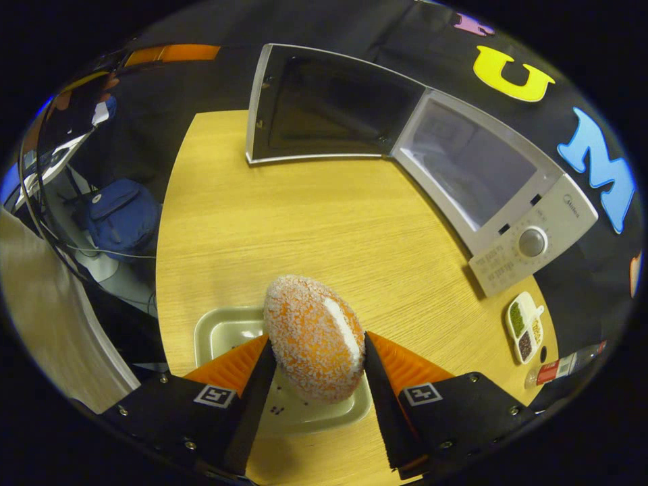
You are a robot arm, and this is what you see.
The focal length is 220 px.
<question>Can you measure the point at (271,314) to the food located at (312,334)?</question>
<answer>Around 3.3 centimeters.</answer>
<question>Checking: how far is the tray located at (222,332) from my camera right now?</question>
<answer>Around 17.6 centimeters.</answer>
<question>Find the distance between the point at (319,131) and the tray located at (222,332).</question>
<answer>Around 36.8 centimeters.</answer>
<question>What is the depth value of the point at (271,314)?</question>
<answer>Around 12.8 centimeters.</answer>
